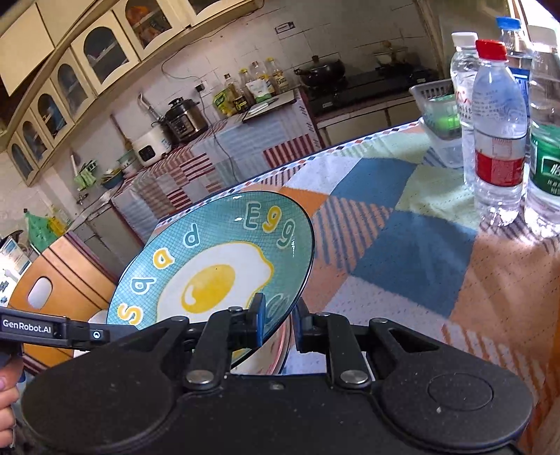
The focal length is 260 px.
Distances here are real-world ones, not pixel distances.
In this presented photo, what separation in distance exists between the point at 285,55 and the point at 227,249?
1.574 metres

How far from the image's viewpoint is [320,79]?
3.889 feet

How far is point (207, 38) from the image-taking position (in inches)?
47.47

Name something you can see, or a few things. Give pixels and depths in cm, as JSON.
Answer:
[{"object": "teal plate", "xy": [217, 265], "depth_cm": 20.9}]

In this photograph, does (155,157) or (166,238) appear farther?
(155,157)

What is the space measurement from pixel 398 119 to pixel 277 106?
623mm

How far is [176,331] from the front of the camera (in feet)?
0.272

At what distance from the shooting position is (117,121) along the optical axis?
153.0 centimetres

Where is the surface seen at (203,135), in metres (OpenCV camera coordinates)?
(-0.427, -0.626, 1.390)

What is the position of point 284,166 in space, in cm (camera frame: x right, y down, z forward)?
(1.8, -17.6, 58.7)

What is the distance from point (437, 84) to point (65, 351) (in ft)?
3.115

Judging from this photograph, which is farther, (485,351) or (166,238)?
(166,238)

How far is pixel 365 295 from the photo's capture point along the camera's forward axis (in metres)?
0.261

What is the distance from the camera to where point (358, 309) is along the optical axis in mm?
254

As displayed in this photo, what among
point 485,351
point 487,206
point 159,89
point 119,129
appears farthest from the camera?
point 119,129

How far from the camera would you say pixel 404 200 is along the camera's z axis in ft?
1.093

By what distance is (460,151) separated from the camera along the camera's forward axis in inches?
11.79

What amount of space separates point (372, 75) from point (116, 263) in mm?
2307
